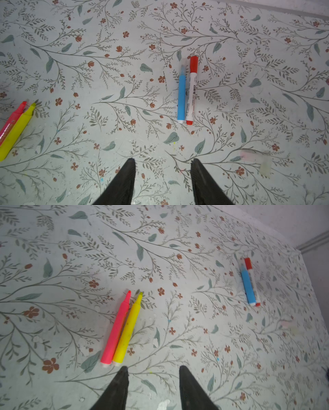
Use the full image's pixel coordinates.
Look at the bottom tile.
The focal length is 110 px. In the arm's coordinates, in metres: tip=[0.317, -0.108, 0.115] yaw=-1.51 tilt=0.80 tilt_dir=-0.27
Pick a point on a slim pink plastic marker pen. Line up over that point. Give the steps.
Slim pink plastic marker pen: at (116, 329)
Going straight down, the gripper lands at: (133, 356)
Gap right in the picture ≈ -0.031 m
Gap up in the picture ≈ 0.041 m
Picture right, in the arm's axes = (cos(yaw), sin(yaw)) = (cos(-1.51), sin(-1.51)) = (0.061, -0.998)
Picture up, in the arm's axes = (-sin(yaw), cos(yaw)) = (0.998, 0.061)
Move = gap right × picture right + gap up × picture up = -0.031 × (0.061, -0.998) + 0.041 × (0.998, 0.061) = (0.039, 0.033) m
New position = tip + move = (0.317, -0.108) + (0.039, 0.033) = (0.356, -0.075) m
Length of the move = √(0.039² + 0.033²) = 0.051 m
Lined up before the move (within 0.02 m)? 0.051 ≥ 0.02, so no
